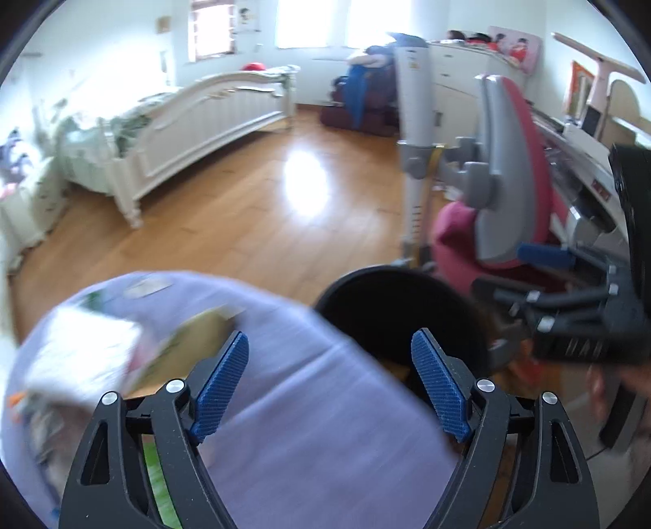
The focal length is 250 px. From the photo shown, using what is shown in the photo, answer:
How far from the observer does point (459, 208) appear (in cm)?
57.3

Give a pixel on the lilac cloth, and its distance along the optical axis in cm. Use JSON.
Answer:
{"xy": [309, 427], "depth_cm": 14.7}

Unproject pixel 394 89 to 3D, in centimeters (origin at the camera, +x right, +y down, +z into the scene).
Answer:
(67.9, -184.8, 199.7)

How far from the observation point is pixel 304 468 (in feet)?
0.42

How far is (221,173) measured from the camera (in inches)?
59.63

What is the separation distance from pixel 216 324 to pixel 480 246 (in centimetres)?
51.4

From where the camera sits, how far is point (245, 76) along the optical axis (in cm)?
138.4

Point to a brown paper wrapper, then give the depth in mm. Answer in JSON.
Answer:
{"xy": [191, 338], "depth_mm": 154}

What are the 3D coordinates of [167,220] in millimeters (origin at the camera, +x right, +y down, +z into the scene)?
(-876, -280, 1157)

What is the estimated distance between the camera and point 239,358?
10.3 cm

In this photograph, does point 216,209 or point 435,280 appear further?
point 216,209

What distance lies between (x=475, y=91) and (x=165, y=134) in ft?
7.05

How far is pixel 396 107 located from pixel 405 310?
2.63m

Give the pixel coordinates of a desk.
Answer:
[586,171]

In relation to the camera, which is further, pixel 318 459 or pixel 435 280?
pixel 435 280

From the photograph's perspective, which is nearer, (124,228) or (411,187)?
(411,187)

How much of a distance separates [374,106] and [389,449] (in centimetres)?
255.1

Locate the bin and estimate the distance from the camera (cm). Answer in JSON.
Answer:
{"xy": [391, 309], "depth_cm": 43.8}

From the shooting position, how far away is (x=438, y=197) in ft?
4.77

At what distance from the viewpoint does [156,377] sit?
0.458 feet

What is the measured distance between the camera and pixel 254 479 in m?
0.12
